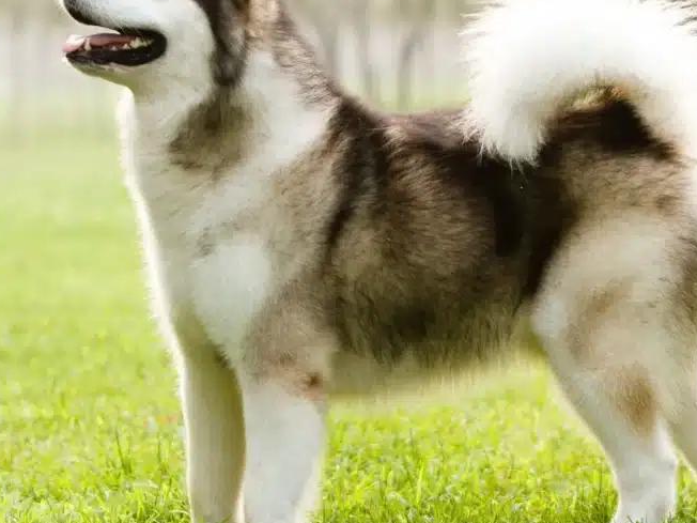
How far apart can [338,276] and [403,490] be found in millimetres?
1182

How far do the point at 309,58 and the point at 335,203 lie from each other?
20.1 inches

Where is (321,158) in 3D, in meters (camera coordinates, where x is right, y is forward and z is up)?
(-0.09, 4.14, 0.33)

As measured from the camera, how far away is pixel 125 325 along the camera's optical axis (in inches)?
380

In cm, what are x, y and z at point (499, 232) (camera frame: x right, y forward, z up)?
(49, 418, 9)

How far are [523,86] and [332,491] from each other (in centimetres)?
177

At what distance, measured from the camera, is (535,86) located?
4142mm

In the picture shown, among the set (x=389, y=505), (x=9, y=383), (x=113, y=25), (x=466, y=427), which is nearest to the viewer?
(x=113, y=25)

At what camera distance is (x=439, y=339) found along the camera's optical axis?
4.22 meters

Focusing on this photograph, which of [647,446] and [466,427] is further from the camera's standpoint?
[466,427]

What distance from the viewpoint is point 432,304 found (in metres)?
4.17

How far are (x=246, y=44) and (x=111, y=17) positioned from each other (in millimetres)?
436

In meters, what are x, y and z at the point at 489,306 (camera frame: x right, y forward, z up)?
(0.46, 4.19, -0.15)

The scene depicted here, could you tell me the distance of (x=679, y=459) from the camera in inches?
196

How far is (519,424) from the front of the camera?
20.9 feet

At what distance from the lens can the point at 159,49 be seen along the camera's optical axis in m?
3.93

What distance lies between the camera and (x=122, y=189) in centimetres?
2174

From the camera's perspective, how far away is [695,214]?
4205mm

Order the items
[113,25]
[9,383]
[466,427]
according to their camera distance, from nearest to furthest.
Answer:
[113,25], [466,427], [9,383]

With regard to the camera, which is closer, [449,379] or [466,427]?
[449,379]

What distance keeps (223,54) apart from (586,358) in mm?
1496

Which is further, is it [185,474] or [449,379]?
[185,474]

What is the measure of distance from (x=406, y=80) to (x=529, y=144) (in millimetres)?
38133
